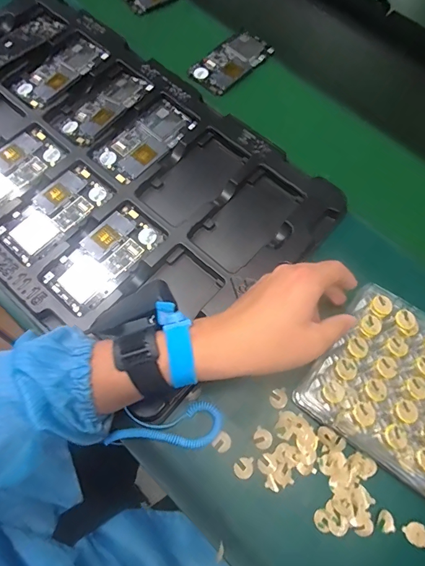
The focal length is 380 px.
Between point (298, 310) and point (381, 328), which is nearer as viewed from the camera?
point (298, 310)

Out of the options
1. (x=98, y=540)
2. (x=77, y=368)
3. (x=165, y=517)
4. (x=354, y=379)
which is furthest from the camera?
(x=165, y=517)

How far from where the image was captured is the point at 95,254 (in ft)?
1.396

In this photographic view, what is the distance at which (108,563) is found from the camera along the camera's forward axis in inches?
15.66

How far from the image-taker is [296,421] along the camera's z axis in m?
0.373

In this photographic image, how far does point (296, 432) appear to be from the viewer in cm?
36.9

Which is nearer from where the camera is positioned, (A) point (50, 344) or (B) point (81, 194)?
(A) point (50, 344)

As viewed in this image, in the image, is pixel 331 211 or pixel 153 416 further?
pixel 331 211

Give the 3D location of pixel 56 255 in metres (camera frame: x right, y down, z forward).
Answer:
(-0.173, -0.031, 0.423)

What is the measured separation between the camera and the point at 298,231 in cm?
43.1

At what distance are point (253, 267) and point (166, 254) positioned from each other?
9.8 centimetres

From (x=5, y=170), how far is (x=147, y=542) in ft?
1.548

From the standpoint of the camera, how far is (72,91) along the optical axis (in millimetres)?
508

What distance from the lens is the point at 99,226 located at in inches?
17.22

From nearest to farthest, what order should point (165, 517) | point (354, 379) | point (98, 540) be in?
point (354, 379), point (98, 540), point (165, 517)

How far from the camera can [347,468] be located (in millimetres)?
358

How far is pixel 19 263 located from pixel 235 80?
1.262 ft

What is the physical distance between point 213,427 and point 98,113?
41.0cm

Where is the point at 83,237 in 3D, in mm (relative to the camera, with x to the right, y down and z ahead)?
(-146, -52, 435)

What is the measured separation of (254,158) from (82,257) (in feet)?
0.757

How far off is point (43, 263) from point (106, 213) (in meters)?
0.089

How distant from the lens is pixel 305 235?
43.2cm

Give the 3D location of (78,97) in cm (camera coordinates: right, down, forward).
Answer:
(-17.8, -24.8, 50.9)
